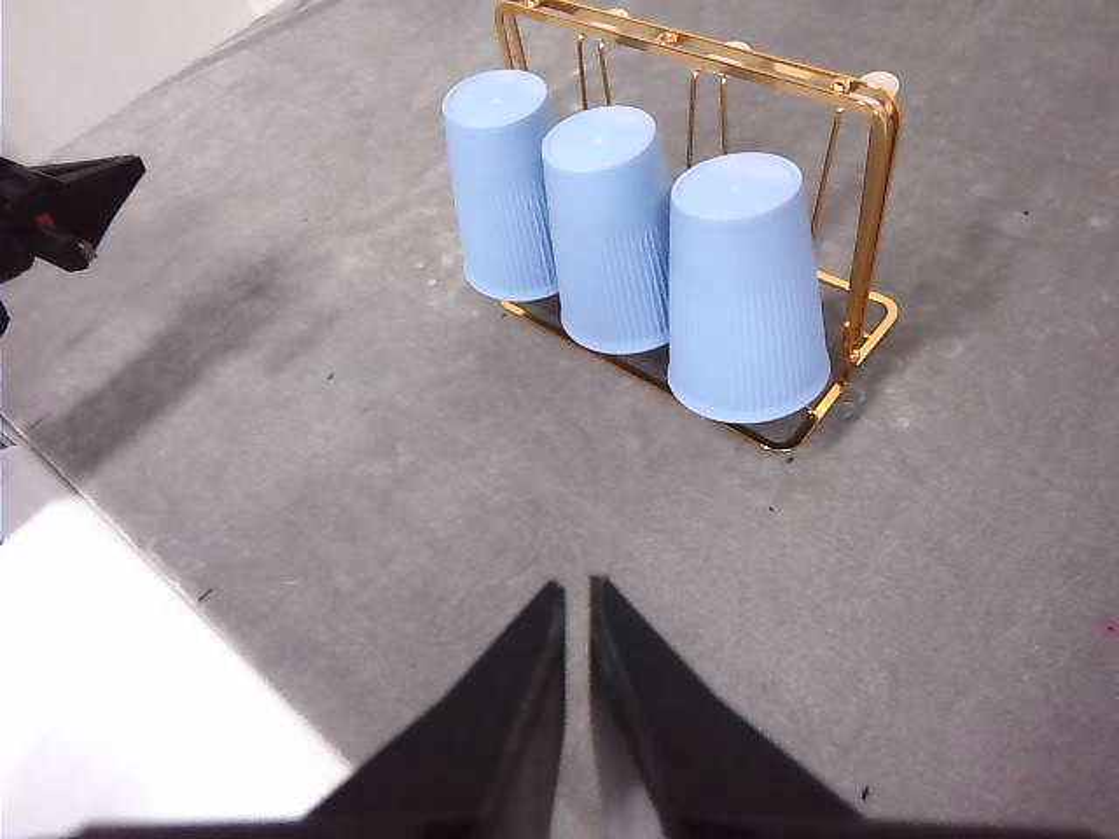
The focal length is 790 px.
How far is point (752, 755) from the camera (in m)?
0.075
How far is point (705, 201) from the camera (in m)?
0.340
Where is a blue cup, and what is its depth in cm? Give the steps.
Location: (499, 117)
Endpoints: (497, 70), (500, 297)
Size in pixels = sqrt((500 - 497)**2 + (297 - 70)**2) = 227 px
True size ~ 12.3 cm
Depth = focal length * true size / size in pixels = 790 * 12.3 / 227 = 42.8 cm
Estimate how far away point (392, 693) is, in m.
0.386
